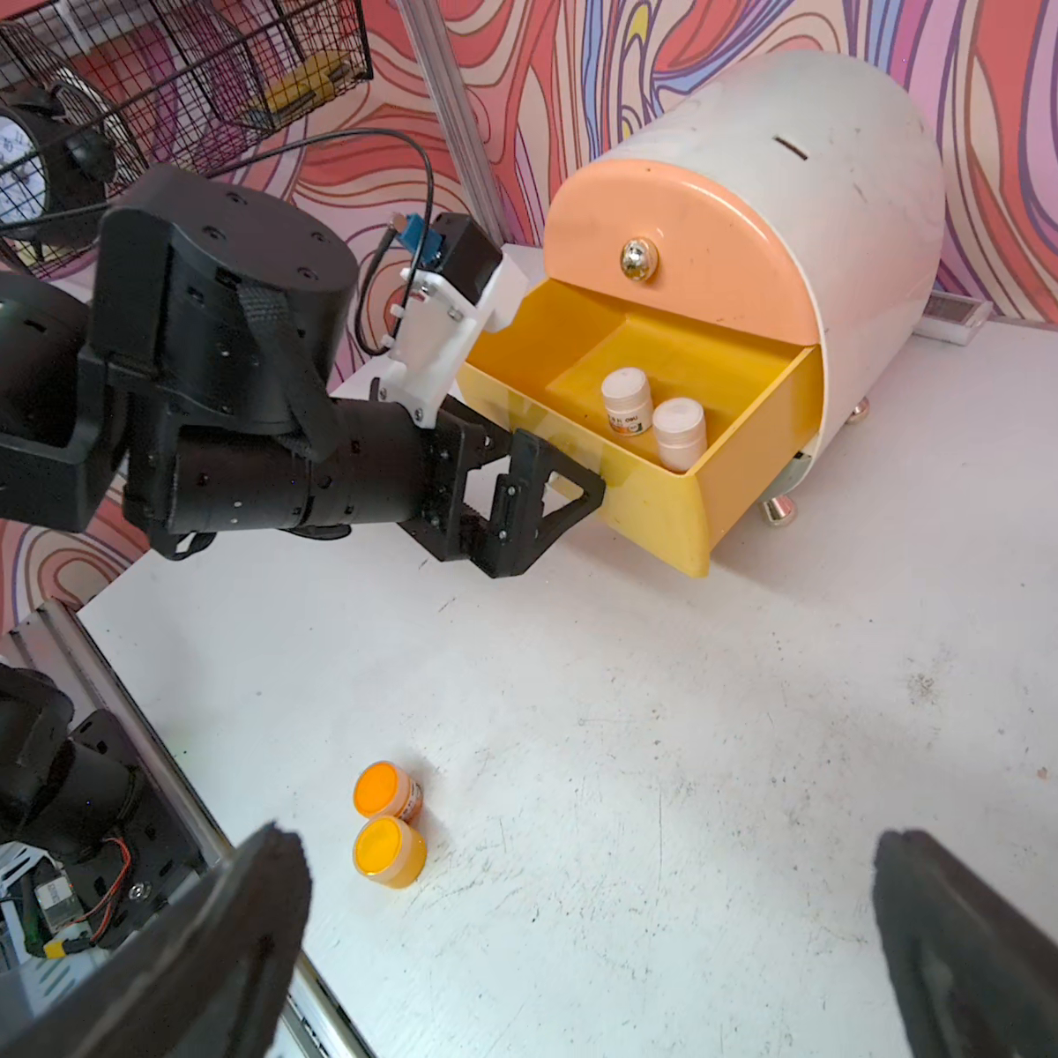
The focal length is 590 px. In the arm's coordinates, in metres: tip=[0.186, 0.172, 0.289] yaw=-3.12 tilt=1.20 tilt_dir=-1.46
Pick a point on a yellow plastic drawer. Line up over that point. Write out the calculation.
Yellow plastic drawer: pixel (538, 365)
Going straight down, the gripper lands at: (718, 1025)
Offset right in the picture ≈ -0.094 m
Offset up in the picture ≈ 0.393 m
Picture right, in the arm's axes = (cos(yaw), sin(yaw)) = (cos(-3.12), sin(-3.12)) = (-1.000, -0.022)
Picture up, in the arm's axes = (-sin(yaw), cos(yaw)) = (0.022, -1.000)
Move = offset right * picture right + offset up * picture up = -0.094 * (-1.000, -0.022) + 0.393 * (0.022, -1.000) = (0.103, -0.391) m
Goal = tip + move = (0.186, 0.172) + (0.103, -0.391) = (0.289, -0.219) m
Distance to move = sqrt(0.103^2 + (-0.391)^2) = 0.404 m
Lined up to begin with (within 0.02 m)? 0.404 >= 0.02, so no
